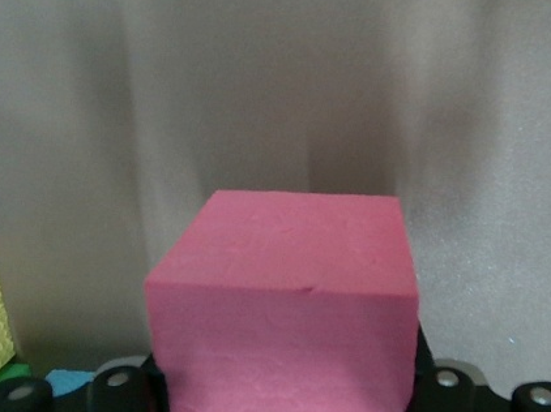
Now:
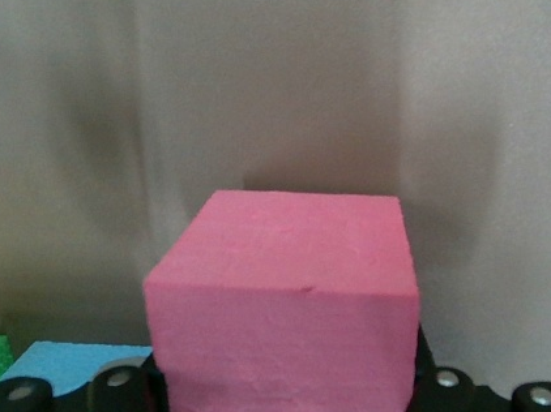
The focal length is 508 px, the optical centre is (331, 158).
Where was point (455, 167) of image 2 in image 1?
[410, 222]
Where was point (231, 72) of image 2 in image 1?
[214, 142]
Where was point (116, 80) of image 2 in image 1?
[117, 148]
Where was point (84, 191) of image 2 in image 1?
[92, 241]
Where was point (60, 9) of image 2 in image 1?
[69, 90]
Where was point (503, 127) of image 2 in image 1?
[451, 187]
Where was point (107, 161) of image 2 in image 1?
[111, 215]
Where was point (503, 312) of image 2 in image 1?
[460, 347]
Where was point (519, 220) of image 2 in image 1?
[469, 268]
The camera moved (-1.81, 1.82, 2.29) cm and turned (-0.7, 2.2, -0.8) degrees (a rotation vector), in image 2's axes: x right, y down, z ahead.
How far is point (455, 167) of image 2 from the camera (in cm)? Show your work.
Match in image 1: (410, 222)
Lens distortion: small
Without the rotation = (410, 222) rotated by (0.7, -2.2, 0.8) degrees = (389, 216)
Disparity in x = 389 - 455 = -66 px
Pixels from centre = 389 - 331 = 58 px
Depth = (focal length × move right - pixels from centre × move ahead) / disparity = (508 × (-1.81) - 58 × 2.29) / (-66) = (-919.48 - 132.82) / (-66) = -1052.3 / (-66) = 15.9 cm
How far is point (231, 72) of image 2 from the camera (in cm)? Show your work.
Match in image 1: (214, 142)
Lens distortion: small
Without the rotation = (214, 142) rotated by (0.7, -2.2, 0.8) degrees = (193, 134)
Disparity in y = 134 - 72 = 62 px
Pixels from centre = 134 - 158 = -24 px
Depth = (focal length × move down - pixels from centre × move ahead) / disparity = (508 × 1.82 - (-24) × 2.29) / 62 = (924.56 - (-54.96)) / 62 = 979.52 / 62 = 15.8 cm
